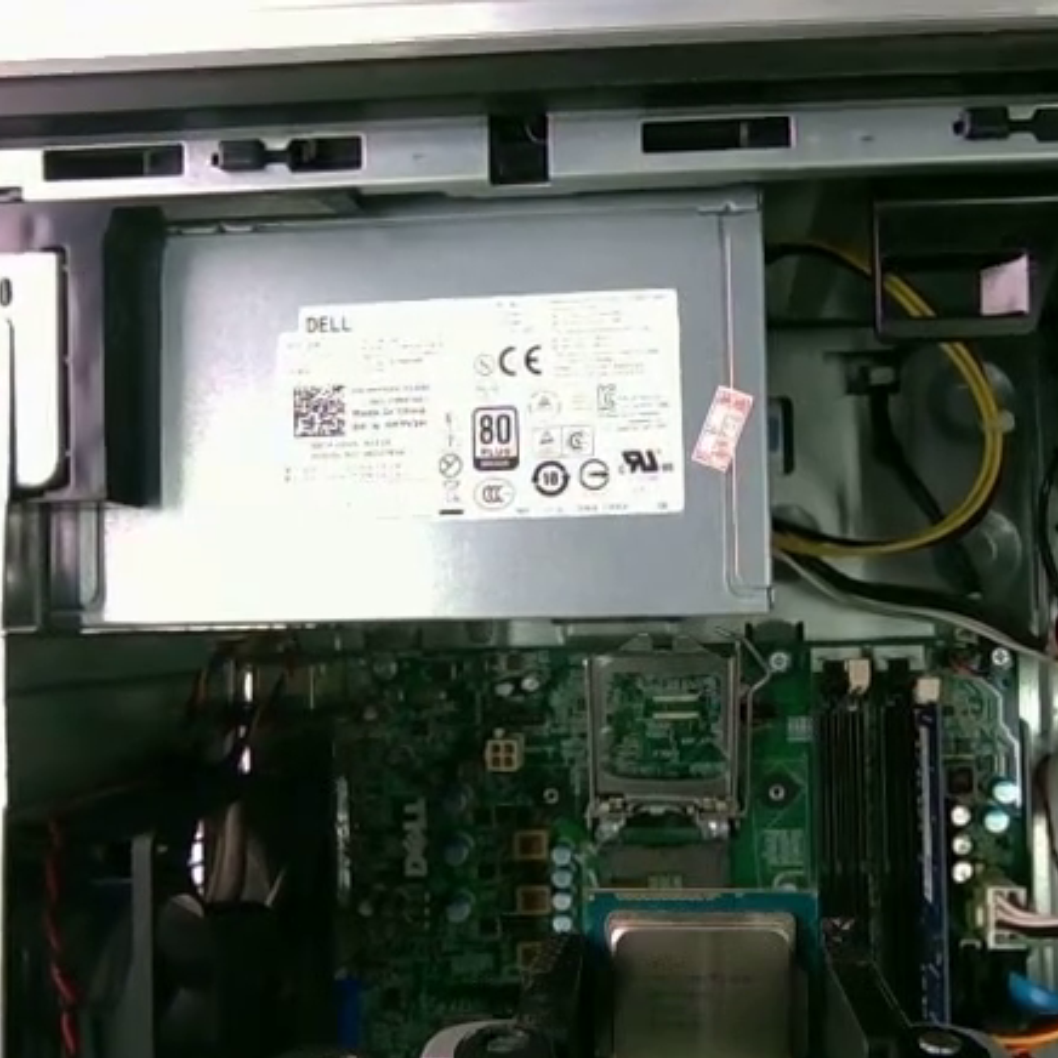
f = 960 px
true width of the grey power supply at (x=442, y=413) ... 7.8 cm
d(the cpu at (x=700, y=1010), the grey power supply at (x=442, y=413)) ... 11.5 cm
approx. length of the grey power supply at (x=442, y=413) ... 11.6 cm
